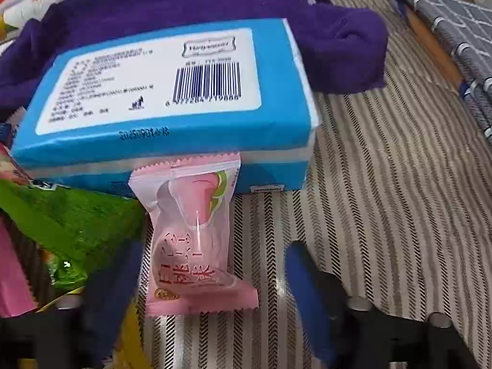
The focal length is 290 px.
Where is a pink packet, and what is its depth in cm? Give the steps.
Pixel: (193, 241)
Edge pixels: (182, 157), (203, 312)
Apparent size = √((203 - 182)² + (312 - 157)²) = 156 px
Actual size ≈ 6.9 cm
Depth = focal length · actual size / apparent size = 290 · 6.9 / 156 = 12.8 cm
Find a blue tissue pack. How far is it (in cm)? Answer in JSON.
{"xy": [170, 94], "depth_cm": 12.8}
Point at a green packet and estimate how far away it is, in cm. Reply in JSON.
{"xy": [64, 221], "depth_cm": 12.2}
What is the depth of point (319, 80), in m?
0.19
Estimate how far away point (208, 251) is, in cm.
11.6
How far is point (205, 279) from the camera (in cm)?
11.5
